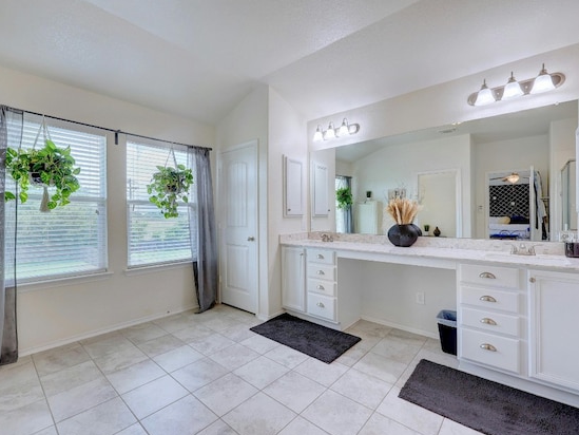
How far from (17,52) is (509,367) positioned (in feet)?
14.3

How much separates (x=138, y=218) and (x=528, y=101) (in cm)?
384

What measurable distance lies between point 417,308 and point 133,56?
3.64m

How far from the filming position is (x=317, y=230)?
3.62 m

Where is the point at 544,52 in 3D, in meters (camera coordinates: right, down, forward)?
(1.96, -1.27, 2.15)

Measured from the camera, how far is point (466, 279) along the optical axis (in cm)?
206

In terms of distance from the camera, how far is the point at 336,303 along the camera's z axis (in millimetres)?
2820

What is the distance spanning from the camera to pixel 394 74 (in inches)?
104

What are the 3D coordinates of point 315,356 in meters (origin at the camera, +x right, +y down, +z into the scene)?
(0.22, 1.19, 2.36)

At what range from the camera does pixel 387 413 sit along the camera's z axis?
1688mm

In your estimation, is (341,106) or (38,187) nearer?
(38,187)

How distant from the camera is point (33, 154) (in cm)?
217

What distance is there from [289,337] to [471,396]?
4.89 feet

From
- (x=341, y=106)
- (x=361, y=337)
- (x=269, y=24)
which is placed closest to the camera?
(x=269, y=24)

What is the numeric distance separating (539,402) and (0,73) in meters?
4.66

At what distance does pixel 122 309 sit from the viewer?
115 inches

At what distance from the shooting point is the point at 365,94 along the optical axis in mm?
2966

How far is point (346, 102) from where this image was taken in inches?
124

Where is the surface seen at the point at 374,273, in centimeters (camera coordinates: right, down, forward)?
(96, 64, 311)

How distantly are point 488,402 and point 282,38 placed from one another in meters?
3.11

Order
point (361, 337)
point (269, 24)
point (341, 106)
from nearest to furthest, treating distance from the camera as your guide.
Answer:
point (269, 24), point (361, 337), point (341, 106)

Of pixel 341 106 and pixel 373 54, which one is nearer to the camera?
pixel 373 54
